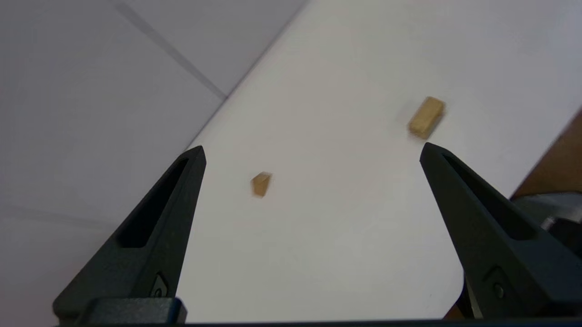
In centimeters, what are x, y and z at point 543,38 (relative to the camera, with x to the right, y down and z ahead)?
(39.9, -20.8, 46.7)

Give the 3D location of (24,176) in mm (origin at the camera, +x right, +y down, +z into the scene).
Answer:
(-464, 16, 498)

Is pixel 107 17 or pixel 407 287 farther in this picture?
pixel 107 17

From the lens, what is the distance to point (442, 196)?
0.109 metres

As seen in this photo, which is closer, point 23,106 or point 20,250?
point 23,106

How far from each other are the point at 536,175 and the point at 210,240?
0.560m

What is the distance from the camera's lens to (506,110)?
452 mm

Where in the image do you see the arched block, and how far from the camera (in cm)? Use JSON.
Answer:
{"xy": [425, 117], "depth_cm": 46.2}

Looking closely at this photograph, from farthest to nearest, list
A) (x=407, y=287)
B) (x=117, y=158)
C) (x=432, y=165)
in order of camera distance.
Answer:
(x=117, y=158) > (x=407, y=287) > (x=432, y=165)

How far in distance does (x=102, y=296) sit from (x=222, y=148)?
613 mm

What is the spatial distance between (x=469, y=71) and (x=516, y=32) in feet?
0.323

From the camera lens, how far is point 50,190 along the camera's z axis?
0.537 metres

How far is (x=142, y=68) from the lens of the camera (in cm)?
53.5

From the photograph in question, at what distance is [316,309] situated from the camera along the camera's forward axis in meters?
0.464

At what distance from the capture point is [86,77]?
48.3 centimetres

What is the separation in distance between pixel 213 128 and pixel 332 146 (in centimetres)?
30.2

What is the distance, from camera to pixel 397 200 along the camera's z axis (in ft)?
1.543

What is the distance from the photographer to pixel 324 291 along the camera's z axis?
468 mm
